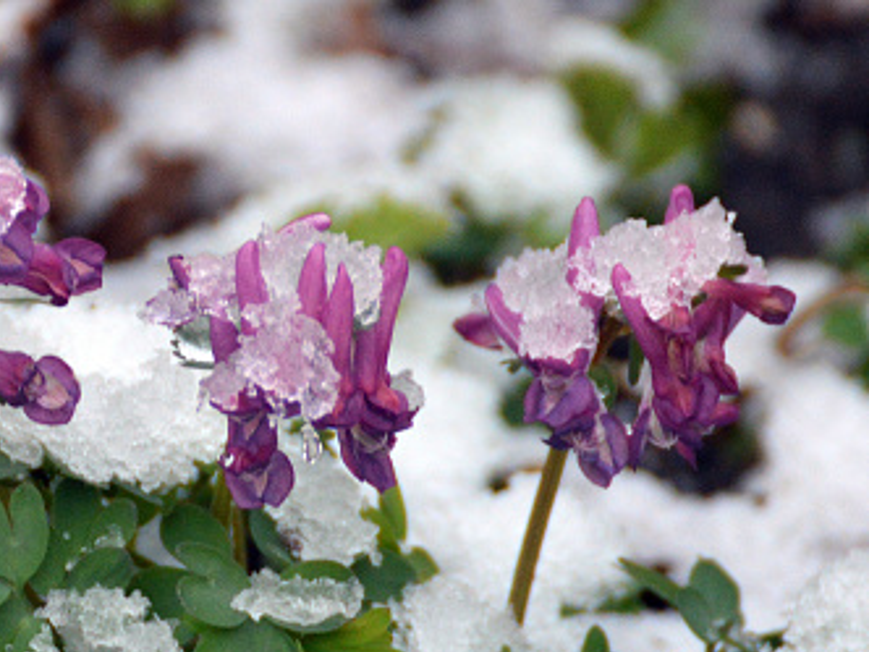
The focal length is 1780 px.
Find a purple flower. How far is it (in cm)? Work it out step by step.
Position in the image: (658, 315)
Edge pixels: (532, 375), (760, 265)
Apparent span = sqrt((760 - 532)^2 + (375 - 265)^2) = 253 px
Real span: about 2.5 cm
Depth = focal length * real span / apparent span = 1780 * 2.5 / 253 = 17.6 cm
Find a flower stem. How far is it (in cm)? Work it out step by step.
Position in the image: (535, 532)
Edge pixels: (514, 616), (556, 449)
Apparent span = sqrt((556 - 514)^2 + (616 - 449)^2) = 172 px
Real span: about 1.9 cm
Depth = focal length * real span / apparent span = 1780 * 1.9 / 172 = 19.7 cm
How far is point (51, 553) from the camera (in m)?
0.188
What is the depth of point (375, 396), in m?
0.171
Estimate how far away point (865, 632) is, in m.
0.196
